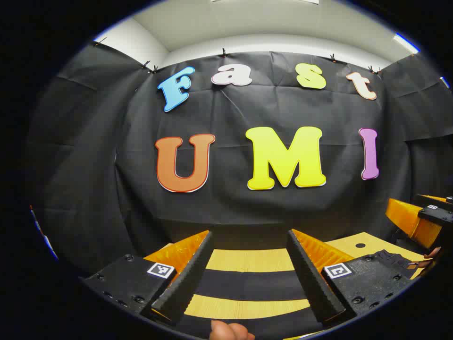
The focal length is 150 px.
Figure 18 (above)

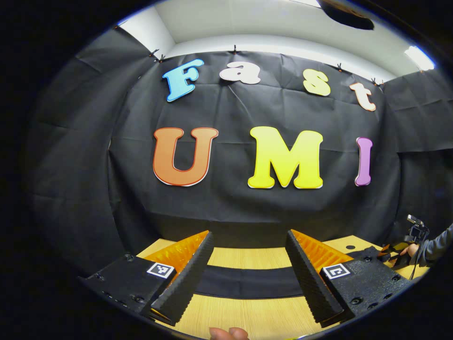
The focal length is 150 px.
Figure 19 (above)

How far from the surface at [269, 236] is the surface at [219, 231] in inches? 8.6
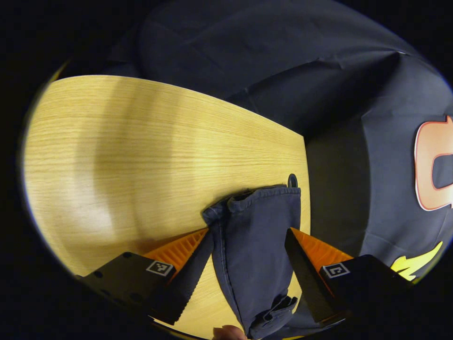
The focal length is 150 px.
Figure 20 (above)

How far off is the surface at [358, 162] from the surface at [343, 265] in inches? 13.4
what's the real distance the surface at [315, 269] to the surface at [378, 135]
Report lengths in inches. 14.8
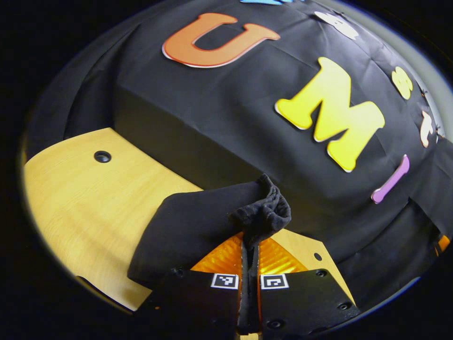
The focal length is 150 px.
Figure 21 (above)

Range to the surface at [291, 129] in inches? 13.0
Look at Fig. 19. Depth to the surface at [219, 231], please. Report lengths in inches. 23.0
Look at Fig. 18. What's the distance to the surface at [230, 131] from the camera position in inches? 18.0
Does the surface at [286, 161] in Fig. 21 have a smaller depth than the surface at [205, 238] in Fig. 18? Nope
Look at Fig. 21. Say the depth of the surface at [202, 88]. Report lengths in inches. 12.3
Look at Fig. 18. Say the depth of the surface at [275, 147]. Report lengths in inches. 17.1
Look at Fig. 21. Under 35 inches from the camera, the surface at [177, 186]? Yep
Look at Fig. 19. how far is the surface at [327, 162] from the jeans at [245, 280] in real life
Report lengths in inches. 24.9
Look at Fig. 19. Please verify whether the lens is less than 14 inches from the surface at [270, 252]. Nope
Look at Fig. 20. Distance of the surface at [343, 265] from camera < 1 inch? Nope
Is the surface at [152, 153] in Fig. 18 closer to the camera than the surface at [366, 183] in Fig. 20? Nope
